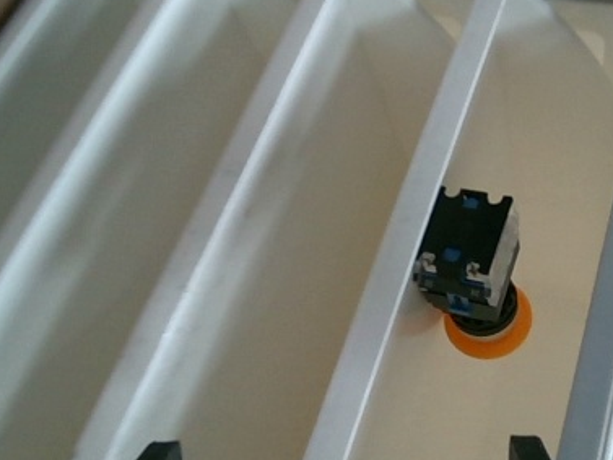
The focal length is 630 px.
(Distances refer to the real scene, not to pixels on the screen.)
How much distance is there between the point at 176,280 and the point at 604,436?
13.7 cm

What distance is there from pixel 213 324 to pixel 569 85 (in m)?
0.171

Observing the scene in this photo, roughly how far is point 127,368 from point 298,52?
0.411 ft

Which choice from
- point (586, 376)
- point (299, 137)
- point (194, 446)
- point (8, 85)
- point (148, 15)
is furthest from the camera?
point (8, 85)

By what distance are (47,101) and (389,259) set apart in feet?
0.636

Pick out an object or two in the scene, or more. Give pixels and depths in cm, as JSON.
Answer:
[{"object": "button", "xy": [472, 265], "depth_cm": 21.3}]

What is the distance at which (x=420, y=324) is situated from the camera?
259 millimetres

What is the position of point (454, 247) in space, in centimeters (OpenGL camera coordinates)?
(5.2, -0.6, -21.6)

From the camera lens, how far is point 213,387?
0.228 meters

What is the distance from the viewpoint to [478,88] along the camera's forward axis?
0.241m

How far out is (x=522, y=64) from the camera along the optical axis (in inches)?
9.92

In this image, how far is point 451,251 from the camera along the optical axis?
215 millimetres

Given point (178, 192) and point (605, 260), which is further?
point (178, 192)

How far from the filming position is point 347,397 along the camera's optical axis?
18.4 centimetres

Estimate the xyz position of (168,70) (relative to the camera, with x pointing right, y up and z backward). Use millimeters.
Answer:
(-59, 69, -280)

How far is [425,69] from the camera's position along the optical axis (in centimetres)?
27.6

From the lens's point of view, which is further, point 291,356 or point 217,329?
point 291,356

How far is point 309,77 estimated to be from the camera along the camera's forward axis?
244mm
